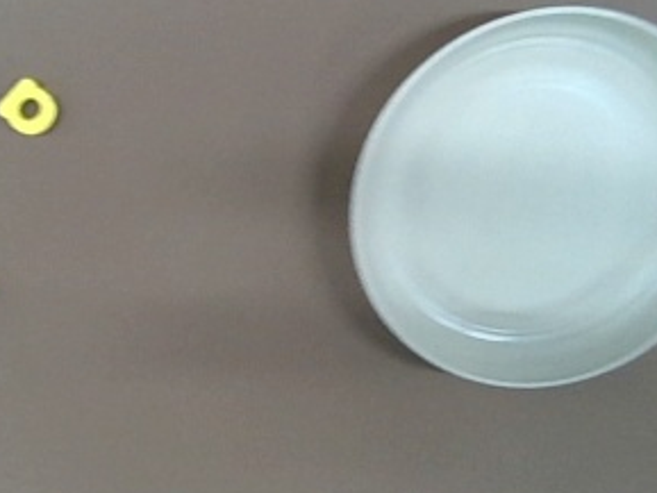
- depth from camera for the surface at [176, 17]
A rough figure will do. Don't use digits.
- Forty-two centimetres
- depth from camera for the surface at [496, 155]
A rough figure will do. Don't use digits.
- Forty-six centimetres
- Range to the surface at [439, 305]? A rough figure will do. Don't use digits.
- Forty-eight centimetres
